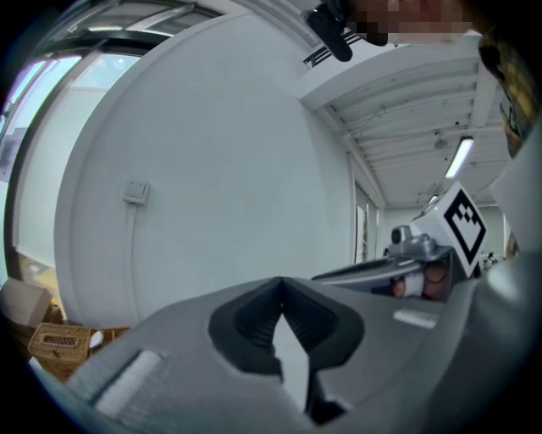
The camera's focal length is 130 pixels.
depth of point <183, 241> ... 447 millimeters
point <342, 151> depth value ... 1710 millimeters
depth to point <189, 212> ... 468 millimeters
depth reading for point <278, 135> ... 812 millimeters
